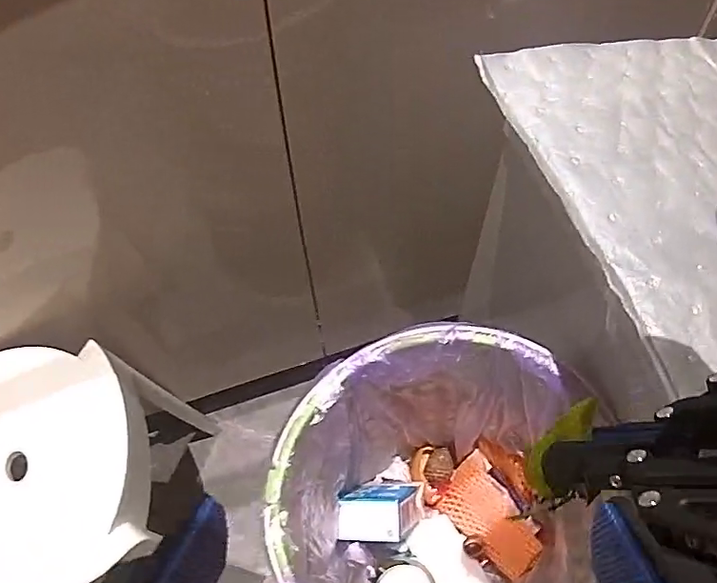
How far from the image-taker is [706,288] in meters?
0.283

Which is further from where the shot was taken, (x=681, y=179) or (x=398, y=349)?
(x=398, y=349)

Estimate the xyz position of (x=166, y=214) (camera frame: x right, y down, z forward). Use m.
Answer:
(-0.184, -0.076, 0.538)

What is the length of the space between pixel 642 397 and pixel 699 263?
0.088 m

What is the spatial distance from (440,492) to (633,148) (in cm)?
43.7

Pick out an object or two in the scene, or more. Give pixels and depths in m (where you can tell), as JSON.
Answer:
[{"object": "leaf", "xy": [565, 429]}, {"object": "orange wrapper", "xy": [495, 514], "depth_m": 0.571}, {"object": "white padded sheet", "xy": [704, 143], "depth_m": 0.338}, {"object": "blue-white carton", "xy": [376, 512], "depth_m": 0.510}, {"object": "white stool", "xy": [36, 475], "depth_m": 0.520}]

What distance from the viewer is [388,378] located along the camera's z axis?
0.452 m

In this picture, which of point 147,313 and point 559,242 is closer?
point 559,242

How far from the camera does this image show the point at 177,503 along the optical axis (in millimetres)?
927

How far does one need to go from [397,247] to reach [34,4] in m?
0.510

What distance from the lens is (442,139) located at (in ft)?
1.889

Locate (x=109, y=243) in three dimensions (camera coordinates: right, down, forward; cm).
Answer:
(-24.5, -5.2, 54.0)

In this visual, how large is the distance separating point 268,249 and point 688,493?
1.798ft

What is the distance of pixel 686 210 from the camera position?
31.0cm

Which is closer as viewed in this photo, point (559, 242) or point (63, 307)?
point (559, 242)

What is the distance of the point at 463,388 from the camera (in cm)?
48.0

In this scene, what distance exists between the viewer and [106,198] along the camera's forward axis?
0.487 metres

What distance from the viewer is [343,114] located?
0.507 metres
